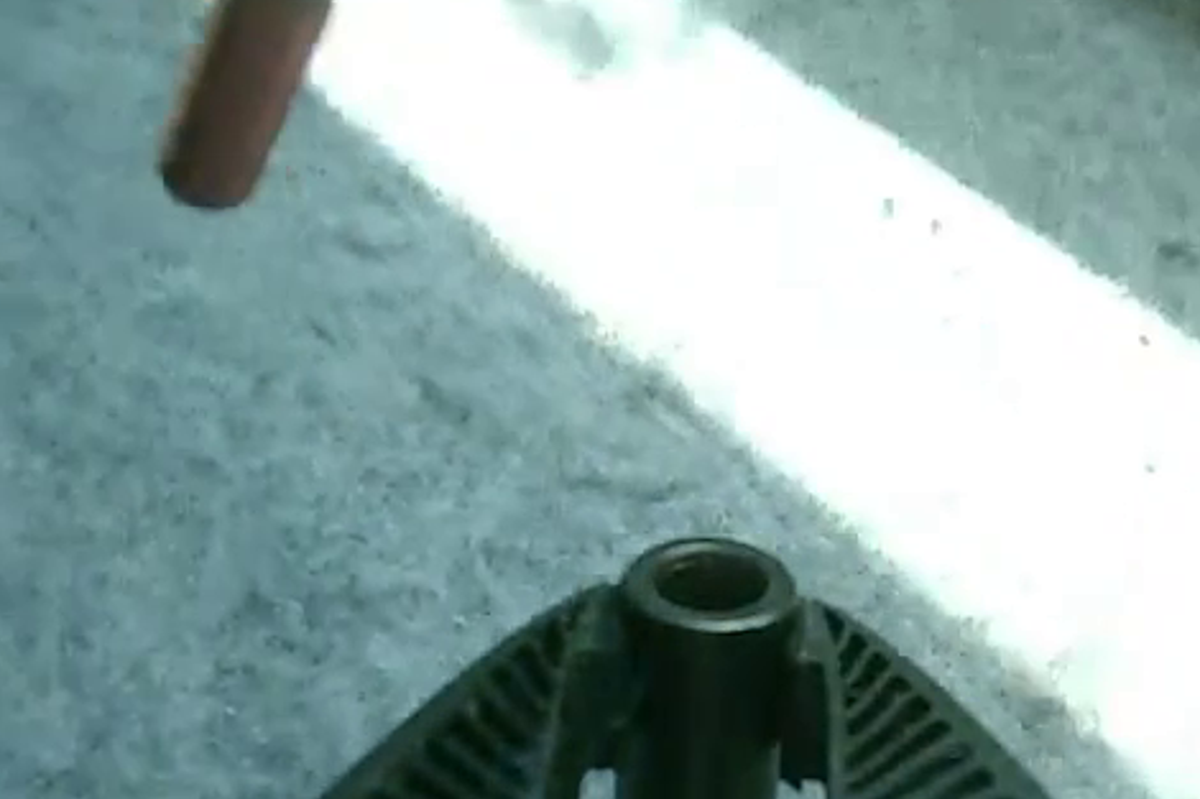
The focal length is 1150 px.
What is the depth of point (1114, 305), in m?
0.285
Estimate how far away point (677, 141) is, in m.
0.296
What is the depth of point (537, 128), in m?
0.294
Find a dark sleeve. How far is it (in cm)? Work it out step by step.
Position in the image: (698, 705)
Edges: (630, 720), (798, 715)
Size in pixels = sqrt((798 - 630)^2 + (720 - 715)^2) = 168 px
Real size ≈ 1.6 cm
Depth = focal length * real size / size in pixels = 1150 * 1.6 / 168 = 11.0 cm
